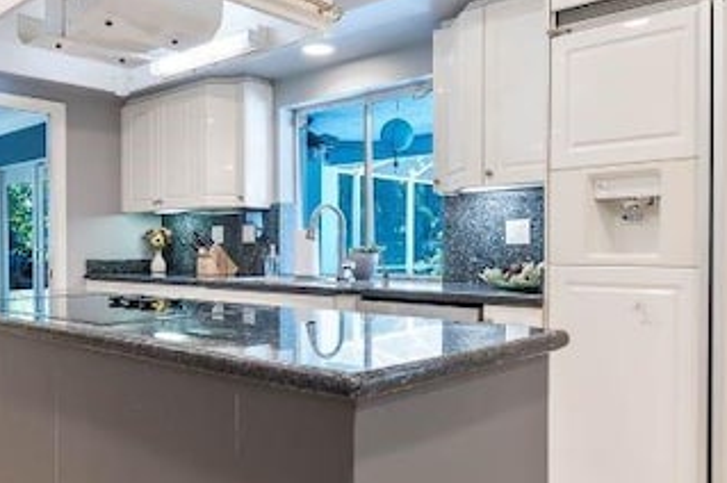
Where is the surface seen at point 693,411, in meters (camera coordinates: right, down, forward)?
(1.03, 0.54, 2.34)

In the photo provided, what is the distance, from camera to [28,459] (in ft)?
5.83

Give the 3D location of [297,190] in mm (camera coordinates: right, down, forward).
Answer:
(-459, -339, 4878)

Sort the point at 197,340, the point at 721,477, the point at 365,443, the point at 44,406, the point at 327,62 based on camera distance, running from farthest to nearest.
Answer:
the point at 327,62
the point at 721,477
the point at 44,406
the point at 197,340
the point at 365,443

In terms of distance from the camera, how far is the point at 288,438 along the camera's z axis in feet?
3.83

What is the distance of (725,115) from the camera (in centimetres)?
232

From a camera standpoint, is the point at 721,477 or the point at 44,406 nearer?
the point at 44,406

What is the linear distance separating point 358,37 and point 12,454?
2847 mm

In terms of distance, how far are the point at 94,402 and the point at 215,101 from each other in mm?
3311

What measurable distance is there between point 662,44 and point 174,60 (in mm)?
1567

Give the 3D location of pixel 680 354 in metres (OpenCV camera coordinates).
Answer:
(1.00, 0.36, 2.38)

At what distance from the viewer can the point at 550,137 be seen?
270cm

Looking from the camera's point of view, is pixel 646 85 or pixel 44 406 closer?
pixel 44 406

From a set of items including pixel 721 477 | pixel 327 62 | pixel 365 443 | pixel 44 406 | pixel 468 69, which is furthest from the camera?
pixel 327 62

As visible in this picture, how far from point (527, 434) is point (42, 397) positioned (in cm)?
116

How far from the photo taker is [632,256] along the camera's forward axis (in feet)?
8.23

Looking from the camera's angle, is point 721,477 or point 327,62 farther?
point 327,62

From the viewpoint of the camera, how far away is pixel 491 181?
3.25 m

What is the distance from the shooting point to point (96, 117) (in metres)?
5.02

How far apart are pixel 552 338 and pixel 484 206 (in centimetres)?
228

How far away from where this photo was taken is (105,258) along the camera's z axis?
199 inches

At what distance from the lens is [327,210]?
15.1 feet

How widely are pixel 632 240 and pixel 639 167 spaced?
0.26 metres
